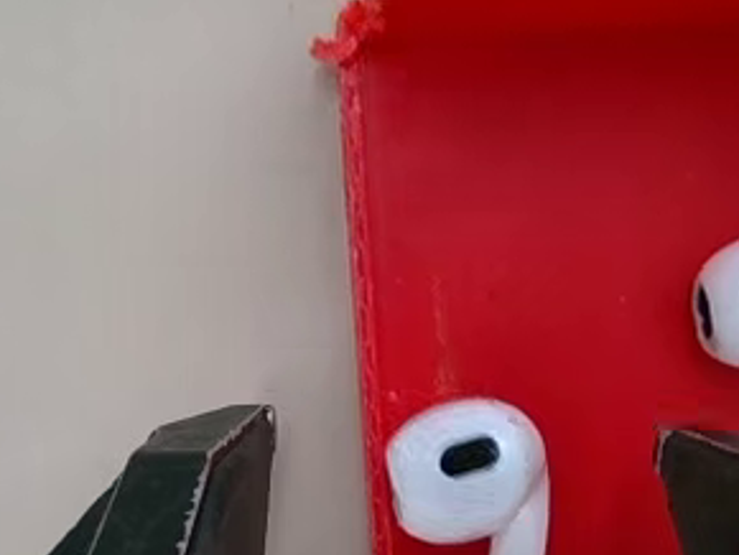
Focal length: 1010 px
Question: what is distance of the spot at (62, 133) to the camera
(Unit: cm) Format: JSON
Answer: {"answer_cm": 11.4}

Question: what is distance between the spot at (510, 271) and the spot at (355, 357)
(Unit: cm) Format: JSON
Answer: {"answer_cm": 2.0}

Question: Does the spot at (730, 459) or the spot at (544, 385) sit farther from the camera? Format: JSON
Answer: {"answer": "spot at (544, 385)"}

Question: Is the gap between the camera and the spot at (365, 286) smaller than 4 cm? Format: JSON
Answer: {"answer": false}

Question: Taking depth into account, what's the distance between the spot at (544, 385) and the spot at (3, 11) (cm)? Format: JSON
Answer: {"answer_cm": 7.2}

